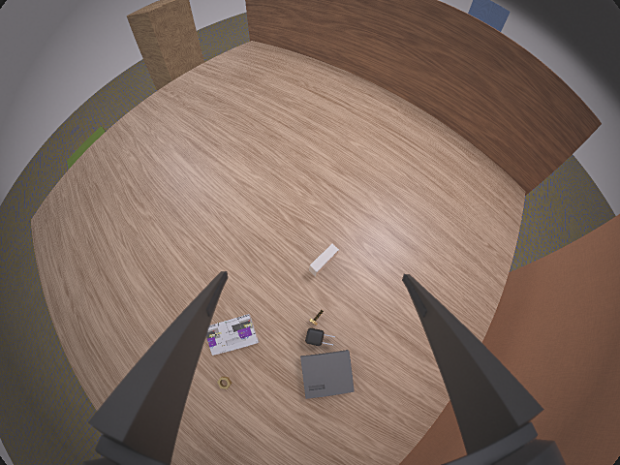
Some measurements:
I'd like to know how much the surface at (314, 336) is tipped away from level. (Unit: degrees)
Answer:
1
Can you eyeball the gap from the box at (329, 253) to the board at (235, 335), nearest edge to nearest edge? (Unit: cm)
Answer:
12.2
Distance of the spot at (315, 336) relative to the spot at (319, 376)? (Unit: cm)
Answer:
6.4
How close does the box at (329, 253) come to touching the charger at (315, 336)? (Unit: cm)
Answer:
8.5
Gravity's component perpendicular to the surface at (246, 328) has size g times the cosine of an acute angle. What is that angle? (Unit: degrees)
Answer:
1
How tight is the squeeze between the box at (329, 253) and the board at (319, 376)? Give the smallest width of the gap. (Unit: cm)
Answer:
12.7
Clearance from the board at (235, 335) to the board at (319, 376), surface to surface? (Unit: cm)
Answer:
6.8
